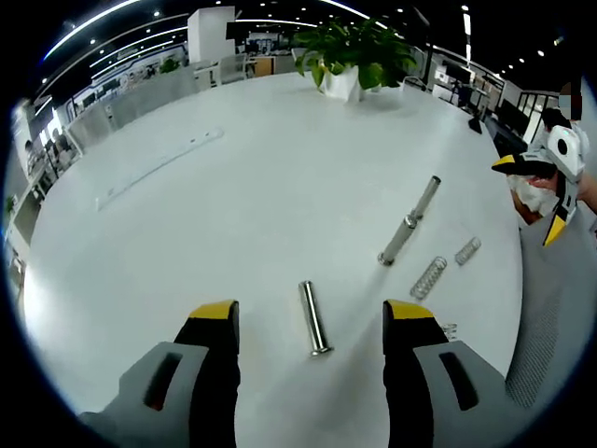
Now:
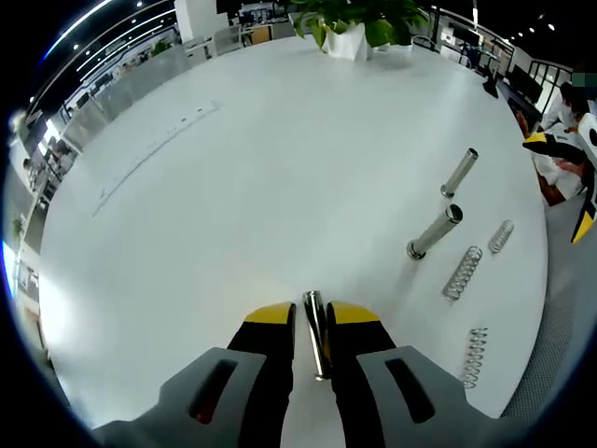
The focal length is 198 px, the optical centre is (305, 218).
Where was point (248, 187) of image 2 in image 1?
[246, 203]
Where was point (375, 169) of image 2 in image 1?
[353, 195]
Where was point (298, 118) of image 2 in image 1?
[291, 150]
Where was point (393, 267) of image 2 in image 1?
[364, 271]
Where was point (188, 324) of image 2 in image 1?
[183, 311]
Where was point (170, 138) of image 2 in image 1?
[177, 155]
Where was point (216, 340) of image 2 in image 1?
hidden
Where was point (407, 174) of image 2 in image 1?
[380, 199]
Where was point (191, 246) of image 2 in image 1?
[193, 246]
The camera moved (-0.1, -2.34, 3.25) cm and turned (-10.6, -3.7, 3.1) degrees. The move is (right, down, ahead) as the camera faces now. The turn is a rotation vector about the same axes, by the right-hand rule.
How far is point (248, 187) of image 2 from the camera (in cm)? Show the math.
Match in image 1: (246, 203)
Lens distortion: small
With the camera's turn undone = (246, 203) rotated by (10.6, 3.7, -3.1) degrees = (256, 169)
Shift in y = 169 − 187 = -18 px
Pixels from centre = 169 − 218 = -49 px
Depth = (focal length × move down − pixels from centre × move ahead) / shift = (198 × (-2.34) − (-49) × 3.25) / (-18) = (-463.32 − (-159.25)) / (-18) = -304.07 / (-18) = 16.9 cm
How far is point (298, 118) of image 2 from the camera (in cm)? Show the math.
Match in image 1: (291, 150)
Lens distortion: too large to triangulate
Depth by eye ≈ 23.7 cm
